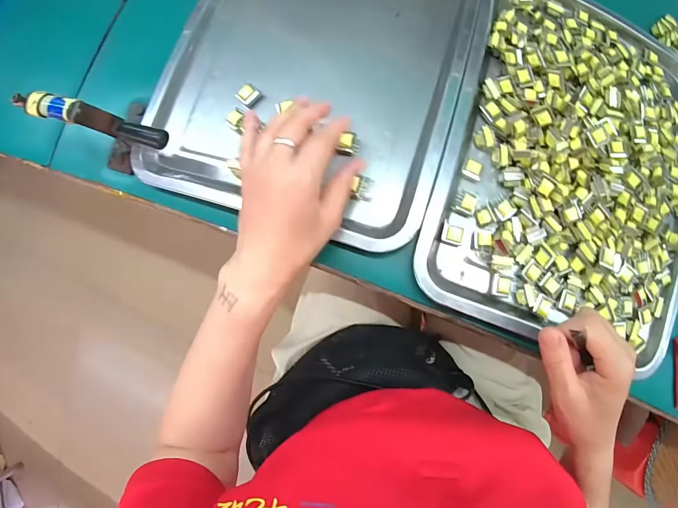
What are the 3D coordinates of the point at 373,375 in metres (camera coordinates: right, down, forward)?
(0.037, 0.124, 0.394)

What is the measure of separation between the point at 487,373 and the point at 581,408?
9.27 inches

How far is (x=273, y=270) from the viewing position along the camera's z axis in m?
0.284

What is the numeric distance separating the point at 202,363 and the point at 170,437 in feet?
0.290

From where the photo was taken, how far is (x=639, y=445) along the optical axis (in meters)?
0.678

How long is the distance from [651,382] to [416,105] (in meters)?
0.376

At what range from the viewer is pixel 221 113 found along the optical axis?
37.3cm

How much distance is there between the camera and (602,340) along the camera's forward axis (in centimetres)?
21.8

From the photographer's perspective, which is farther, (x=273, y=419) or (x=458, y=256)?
(x=273, y=419)

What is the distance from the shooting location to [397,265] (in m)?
0.343

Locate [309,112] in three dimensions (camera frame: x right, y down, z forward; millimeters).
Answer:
(-21, -113, 303)

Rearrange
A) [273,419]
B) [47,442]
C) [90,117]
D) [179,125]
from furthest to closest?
[47,442]
[273,419]
[179,125]
[90,117]

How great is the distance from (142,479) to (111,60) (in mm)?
469

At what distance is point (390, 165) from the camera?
361mm

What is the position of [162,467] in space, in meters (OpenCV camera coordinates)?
(-0.142, 0.171, 0.265)

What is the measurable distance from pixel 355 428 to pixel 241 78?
0.342m

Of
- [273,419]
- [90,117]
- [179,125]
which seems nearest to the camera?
[90,117]

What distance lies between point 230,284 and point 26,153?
0.390m

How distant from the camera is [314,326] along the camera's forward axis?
50.0 cm

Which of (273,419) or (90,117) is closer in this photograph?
(90,117)

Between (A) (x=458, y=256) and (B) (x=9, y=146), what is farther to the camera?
(B) (x=9, y=146)

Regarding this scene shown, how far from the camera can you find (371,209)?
36.6cm

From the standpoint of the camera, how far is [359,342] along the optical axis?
18.10 inches
